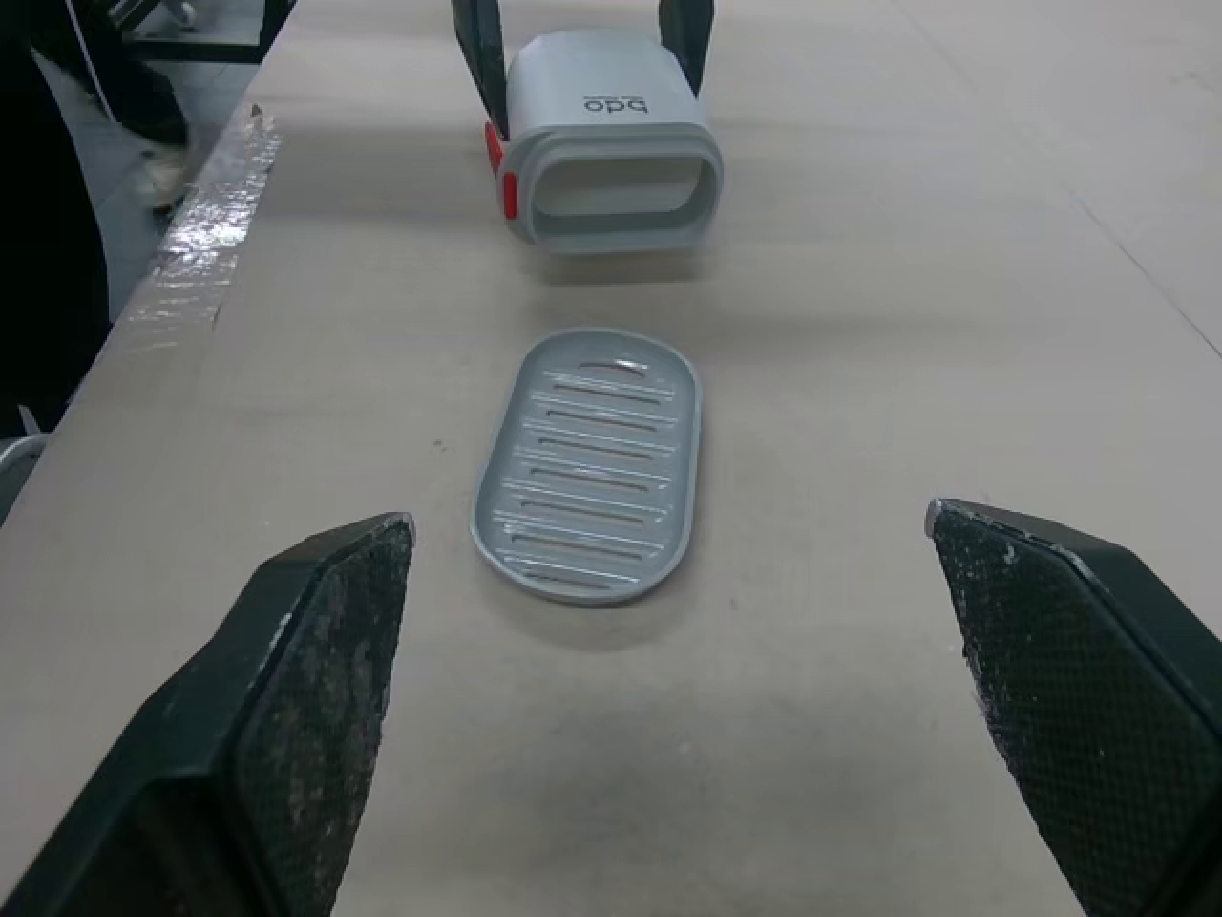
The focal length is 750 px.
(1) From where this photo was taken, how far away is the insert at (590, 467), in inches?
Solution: 8.0
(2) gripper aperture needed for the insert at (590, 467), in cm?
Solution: 5.6
